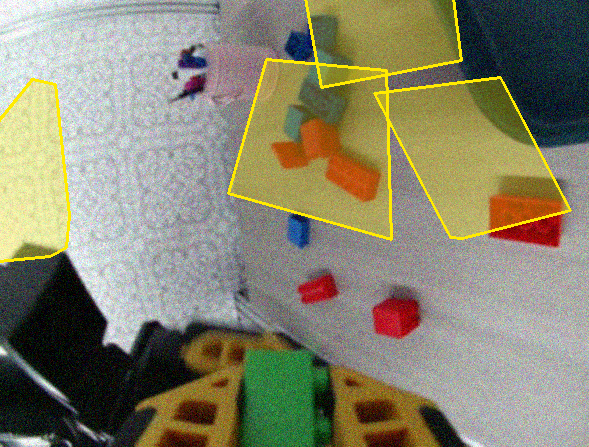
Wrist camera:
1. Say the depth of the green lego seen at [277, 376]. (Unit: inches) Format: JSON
{"answer_in": 3.0}
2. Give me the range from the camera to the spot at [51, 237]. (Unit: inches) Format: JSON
{"answer_in": 20.0}
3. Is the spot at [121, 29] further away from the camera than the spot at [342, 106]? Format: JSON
{"answer": true}
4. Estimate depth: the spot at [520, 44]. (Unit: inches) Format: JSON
{"answer_in": 5.8}
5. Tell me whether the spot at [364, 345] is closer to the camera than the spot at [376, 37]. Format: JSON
{"answer": false}
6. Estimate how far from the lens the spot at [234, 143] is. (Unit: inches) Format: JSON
{"answer_in": 23.4}
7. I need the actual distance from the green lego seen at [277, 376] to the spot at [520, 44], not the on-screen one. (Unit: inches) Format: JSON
{"answer_in": 10.2}
